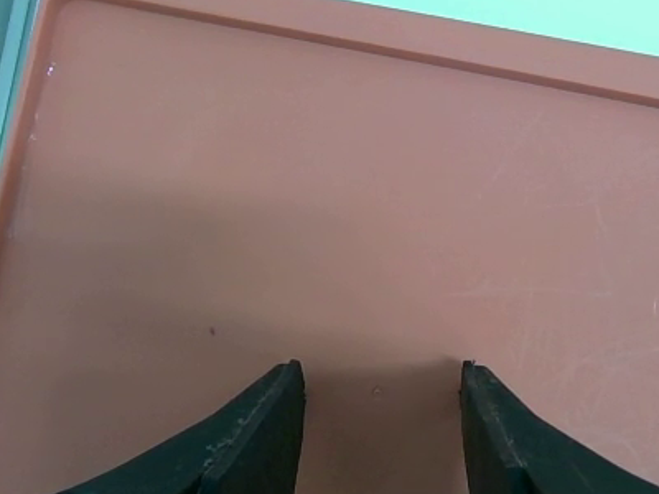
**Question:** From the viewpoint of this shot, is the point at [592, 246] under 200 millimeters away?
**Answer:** yes

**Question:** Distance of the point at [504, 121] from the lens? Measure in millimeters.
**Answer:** Looks like 160 millimeters.

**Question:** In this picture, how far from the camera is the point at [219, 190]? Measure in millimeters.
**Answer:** I'd estimate 165 millimeters.

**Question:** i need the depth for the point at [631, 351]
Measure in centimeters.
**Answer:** I'd estimate 15.2 centimeters.

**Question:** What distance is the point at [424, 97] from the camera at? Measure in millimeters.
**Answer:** Somewhere near 163 millimeters.

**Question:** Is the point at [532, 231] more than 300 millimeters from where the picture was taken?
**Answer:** no

